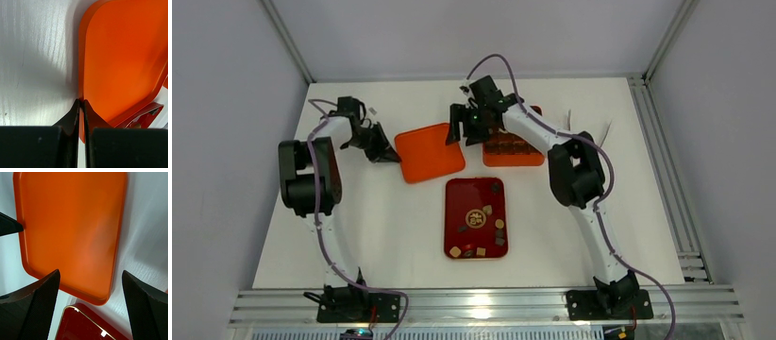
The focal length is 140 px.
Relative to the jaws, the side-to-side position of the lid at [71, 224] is 2.8cm left.
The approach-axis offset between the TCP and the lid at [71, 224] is 7.5cm.
